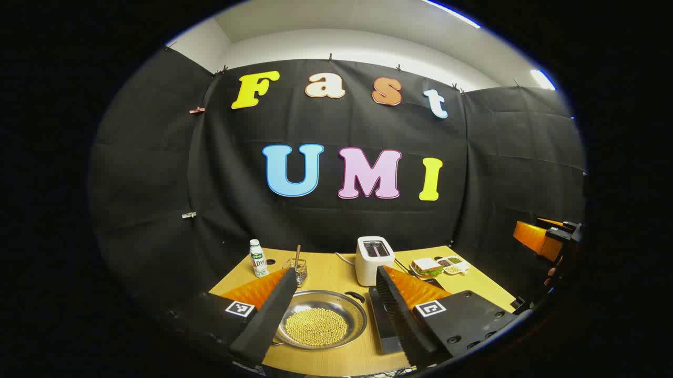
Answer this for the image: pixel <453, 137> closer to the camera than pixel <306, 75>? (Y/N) N.
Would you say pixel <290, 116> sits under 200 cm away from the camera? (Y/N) Y.
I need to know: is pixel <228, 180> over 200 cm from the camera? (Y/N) N.
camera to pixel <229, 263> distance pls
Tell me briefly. Relative to the camera, pixel <229, 263> sits at a depth of 82.9 cm.
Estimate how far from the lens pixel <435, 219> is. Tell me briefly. The camera sees pixel <435, 219> at a depth of 99.2 cm.
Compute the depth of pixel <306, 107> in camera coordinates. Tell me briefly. The depth of pixel <306, 107> is 84.4 cm.
